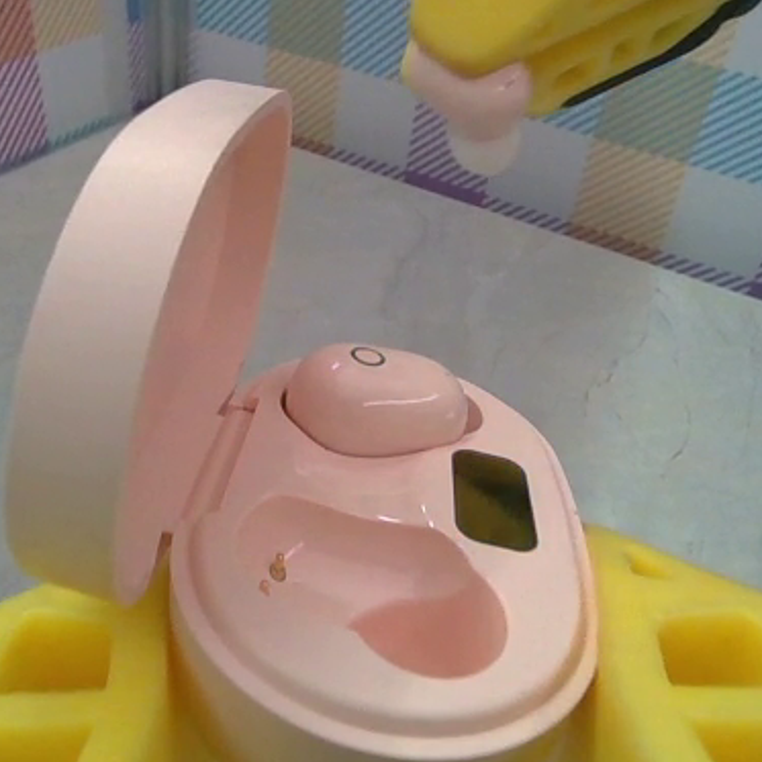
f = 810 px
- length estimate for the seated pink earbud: 22 millimeters.
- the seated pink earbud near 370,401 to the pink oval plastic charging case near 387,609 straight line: 25 millimeters.
